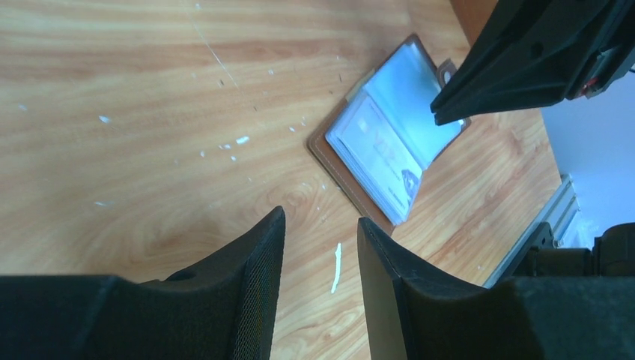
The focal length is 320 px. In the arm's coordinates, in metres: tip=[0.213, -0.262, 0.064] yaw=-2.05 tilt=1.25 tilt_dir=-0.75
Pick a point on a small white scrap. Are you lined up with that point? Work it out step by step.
Small white scrap: at (338, 267)
Going straight down, the gripper lands at: (262, 234)
Error right in the image ≈ 0.061 m
Error up in the image ≈ -0.017 m
Image right, in the arm's axes = (cos(yaw), sin(yaw)) = (cos(-2.05), sin(-2.05)) = (-0.461, -0.887)
Image up, in the arm's axes = (-sin(yaw), cos(yaw)) = (0.887, -0.461)
Move = error right × image right + error up × image up = 0.061 × (-0.461, -0.887) + (-0.017) × (0.887, -0.461) = (-0.043, -0.046) m
New position = tip + move = (0.213, -0.262) + (-0.043, -0.046) = (0.170, -0.308) m
Distance to move = √((-0.043)² + (-0.046)²) = 0.063 m
Lined up (within 0.02 m)? 0.063 ≥ 0.02, so no
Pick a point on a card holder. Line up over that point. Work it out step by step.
Card holder: at (390, 143)
Going straight down, the gripper lands at: (262, 234)
Error right in the image ≈ 0.100 m
Error up in the image ≈ 0.080 m
Image right, in the arm's axes = (cos(yaw), sin(yaw)) = (cos(-2.05), sin(-2.05)) = (-0.461, -0.887)
Image up, in the arm's axes = (-sin(yaw), cos(yaw)) = (0.887, -0.461)
Move = error right × image right + error up × image up = 0.100 × (-0.461, -0.887) + 0.080 × (0.887, -0.461) = (0.025, -0.126) m
New position = tip + move = (0.213, -0.262) + (0.025, -0.126) = (0.238, -0.388) m
Distance to move = √(0.025² + (-0.126)²) = 0.128 m
Lined up before moving (within 0.02 m)? 0.128 ≥ 0.02, so no
